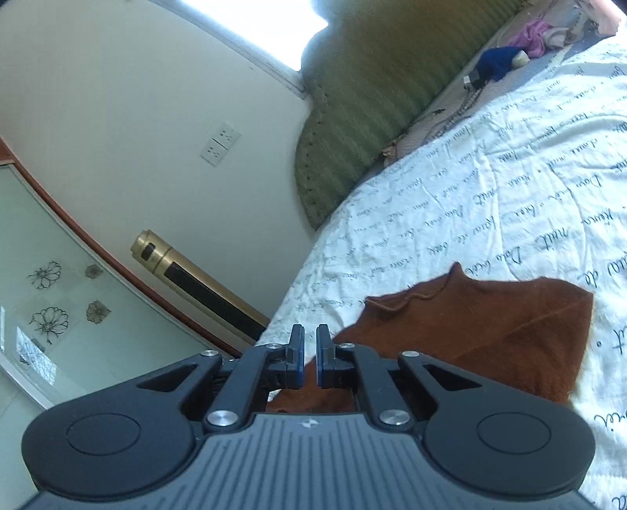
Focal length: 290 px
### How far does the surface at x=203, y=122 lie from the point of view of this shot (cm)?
about 106.1 cm

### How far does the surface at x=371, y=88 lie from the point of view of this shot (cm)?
about 100.6 cm

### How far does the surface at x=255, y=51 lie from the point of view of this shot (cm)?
about 98.2 cm

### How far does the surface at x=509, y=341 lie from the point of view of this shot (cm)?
about 20.7 cm

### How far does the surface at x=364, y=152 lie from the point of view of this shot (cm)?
about 109.3 cm

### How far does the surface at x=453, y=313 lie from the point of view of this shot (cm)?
about 29.7 cm

